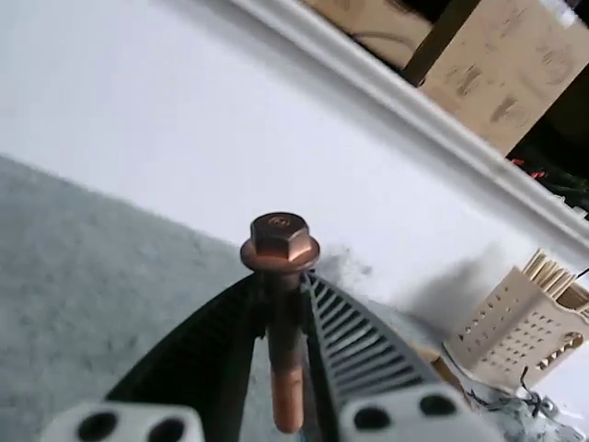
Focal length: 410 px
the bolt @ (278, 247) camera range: 12 cm
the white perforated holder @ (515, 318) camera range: 58 cm
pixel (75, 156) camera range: 41 cm
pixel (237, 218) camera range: 48 cm
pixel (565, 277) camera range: 64 cm
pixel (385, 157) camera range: 50 cm
